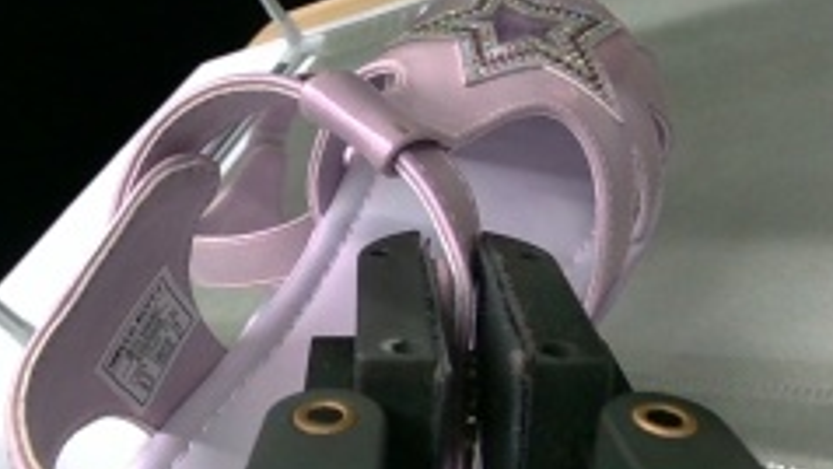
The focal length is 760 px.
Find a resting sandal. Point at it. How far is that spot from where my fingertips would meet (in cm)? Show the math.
Where the fingertips would meet: pixel (433, 282), depth: about 11.2 cm
Resting sandal: pixel (519, 166), depth: about 17.8 cm
Ahead = object depth - fingertip depth = 17.8 - 11.2 = 6.6 cm
Right of the fingertips: about 2.5 cm
Down from the fingertips: about -2.3 cm
Distance = sqrt(ahead^2 + right^2 + down^2) = sqrt(6.6^2 + 2.5^2 + (-2.3)^2) = 7.4 cm
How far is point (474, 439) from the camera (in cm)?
9.1
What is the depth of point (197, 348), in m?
0.162
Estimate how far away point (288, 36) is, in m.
0.518
